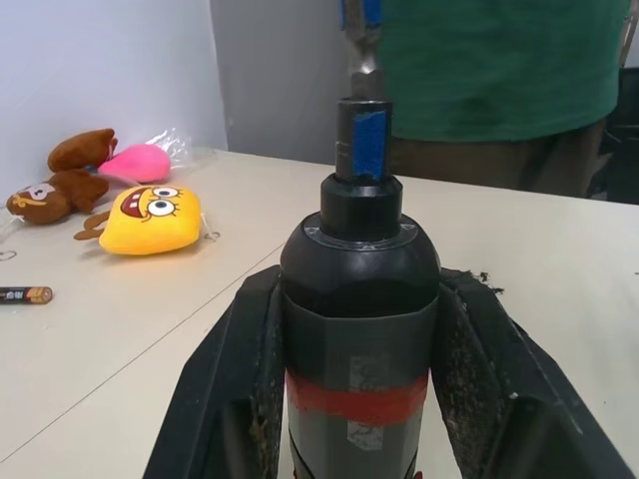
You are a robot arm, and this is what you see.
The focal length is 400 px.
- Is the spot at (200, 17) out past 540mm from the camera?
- yes
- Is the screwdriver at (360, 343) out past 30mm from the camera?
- yes
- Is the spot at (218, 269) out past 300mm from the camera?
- yes
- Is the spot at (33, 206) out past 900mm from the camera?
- no
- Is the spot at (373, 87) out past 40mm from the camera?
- yes
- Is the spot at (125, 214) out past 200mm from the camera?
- yes
